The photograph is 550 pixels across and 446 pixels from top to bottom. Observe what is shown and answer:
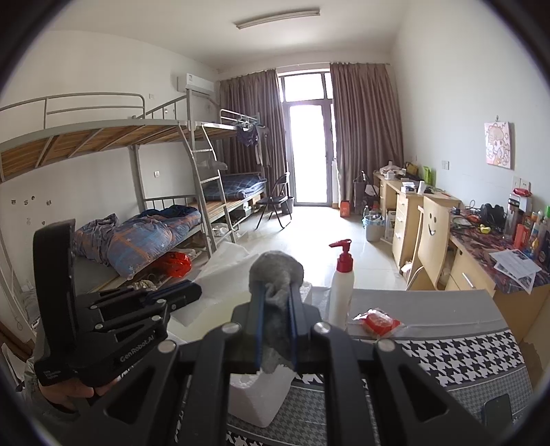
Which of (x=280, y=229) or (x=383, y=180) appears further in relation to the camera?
(x=280, y=229)

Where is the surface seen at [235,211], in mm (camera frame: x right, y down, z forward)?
(-601, -339, 3177)

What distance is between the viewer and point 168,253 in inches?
73.76

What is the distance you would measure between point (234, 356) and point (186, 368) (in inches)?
0.78

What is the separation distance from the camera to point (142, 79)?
1846 millimetres

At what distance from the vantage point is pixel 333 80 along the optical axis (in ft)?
9.28

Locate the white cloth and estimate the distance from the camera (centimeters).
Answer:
(227, 264), 22.1 centimeters

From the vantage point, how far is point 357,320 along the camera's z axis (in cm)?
39.3

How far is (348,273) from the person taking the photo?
0.32 m

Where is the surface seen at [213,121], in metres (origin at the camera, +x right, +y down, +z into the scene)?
(-1.201, -2.192, 3.562)

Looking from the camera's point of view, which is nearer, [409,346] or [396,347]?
[396,347]

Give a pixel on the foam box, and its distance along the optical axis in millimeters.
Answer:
(254, 395), 153 millimeters

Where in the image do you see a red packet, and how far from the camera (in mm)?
(377, 323), 354 mm

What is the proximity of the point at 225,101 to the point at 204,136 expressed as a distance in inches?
88.80

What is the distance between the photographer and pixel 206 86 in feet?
9.58

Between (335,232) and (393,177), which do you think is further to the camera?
(335,232)

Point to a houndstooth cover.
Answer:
[446, 360]

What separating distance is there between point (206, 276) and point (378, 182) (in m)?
3.31

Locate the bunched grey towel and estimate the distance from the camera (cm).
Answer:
(276, 271), 12.2 cm

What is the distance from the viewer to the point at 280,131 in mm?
3430

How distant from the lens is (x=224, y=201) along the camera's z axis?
2164mm

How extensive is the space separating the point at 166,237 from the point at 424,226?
1.74 metres
